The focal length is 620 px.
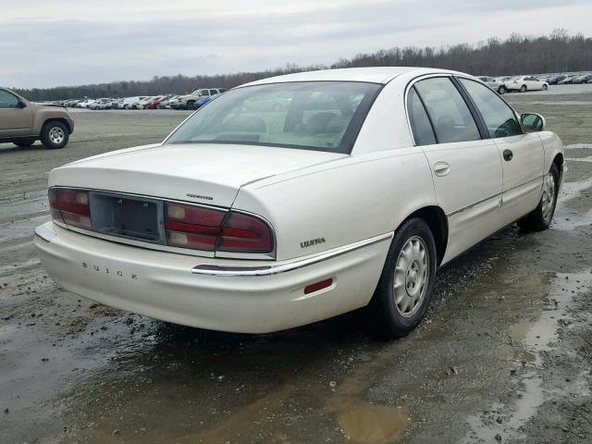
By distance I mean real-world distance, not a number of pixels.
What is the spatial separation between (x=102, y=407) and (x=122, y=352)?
64cm

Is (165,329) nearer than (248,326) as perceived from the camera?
No

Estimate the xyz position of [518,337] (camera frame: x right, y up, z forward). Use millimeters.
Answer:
(1310, -678, 3629)

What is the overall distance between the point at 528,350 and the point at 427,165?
120 cm

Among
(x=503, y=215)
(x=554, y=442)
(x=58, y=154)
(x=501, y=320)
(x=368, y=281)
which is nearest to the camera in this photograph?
(x=554, y=442)

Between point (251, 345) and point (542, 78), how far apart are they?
81.4 meters

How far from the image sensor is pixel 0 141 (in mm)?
15156

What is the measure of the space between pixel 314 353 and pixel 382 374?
443 mm

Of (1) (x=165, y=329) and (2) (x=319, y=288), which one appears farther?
(1) (x=165, y=329)

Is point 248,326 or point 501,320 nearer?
point 248,326

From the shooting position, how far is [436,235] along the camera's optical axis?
3957 millimetres

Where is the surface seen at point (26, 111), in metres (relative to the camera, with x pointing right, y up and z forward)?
(-6.61, 2.71, 15.11)

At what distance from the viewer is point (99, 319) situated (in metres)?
4.13

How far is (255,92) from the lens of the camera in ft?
14.2

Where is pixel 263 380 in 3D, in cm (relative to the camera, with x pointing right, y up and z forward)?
(-17, -82, 319)

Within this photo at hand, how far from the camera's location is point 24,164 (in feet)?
42.1

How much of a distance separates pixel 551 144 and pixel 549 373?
3126 mm

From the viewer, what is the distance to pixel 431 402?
9.59 feet

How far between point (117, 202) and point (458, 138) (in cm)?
235

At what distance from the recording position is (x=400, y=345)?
3.57 m

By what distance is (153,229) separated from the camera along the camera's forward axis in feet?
9.85

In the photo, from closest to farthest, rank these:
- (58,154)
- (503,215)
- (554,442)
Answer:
(554,442), (503,215), (58,154)

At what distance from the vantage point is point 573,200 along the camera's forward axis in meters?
7.34
